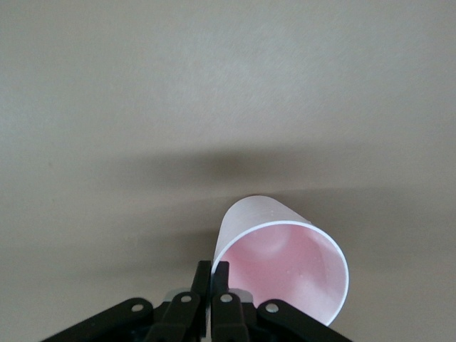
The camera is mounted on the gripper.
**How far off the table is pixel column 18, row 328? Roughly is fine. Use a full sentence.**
Pixel column 18, row 328 is 0 centimetres above the table.

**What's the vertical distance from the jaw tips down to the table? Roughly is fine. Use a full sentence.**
The fingertips are 9 centimetres off the table.

